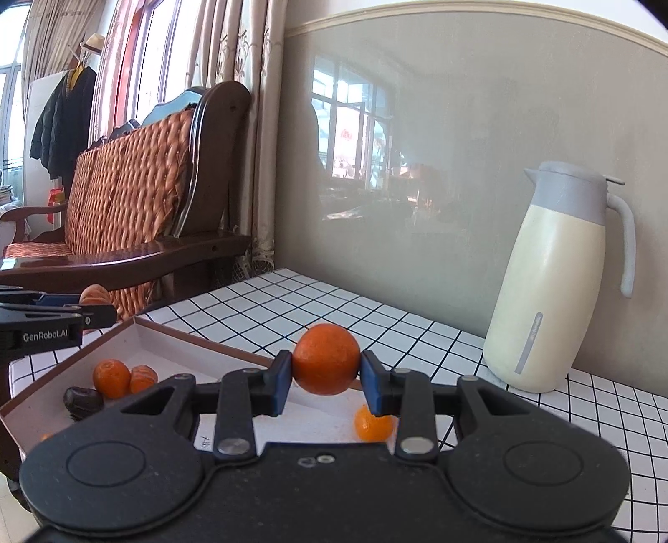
[INFO] the white tabletop near x=292, y=309/the round orange mandarin near x=327, y=359 farther from lens: white tabletop
[INFO] depth margin point x=123, y=189 over the white tray near x=175, y=351 (centimeters): 43.6
[INFO] the cream jug near x=550, y=292 depth (centimeters): 28.1
[INFO] point x=110, y=125 farther than point x=291, y=208 by (centimeters): 66.7
[INFO] viewer distance to the shallow brown-rimmed box near x=200, y=341 (centimeters): 29.9
[INFO] dist point x=110, y=125 to the white tray near x=175, y=351 (centimeters): 184.2
[INFO] which farther point x=110, y=269 or point x=284, y=153: point x=284, y=153
[INFO] point x=571, y=235 camera range (centimeters): 25.8
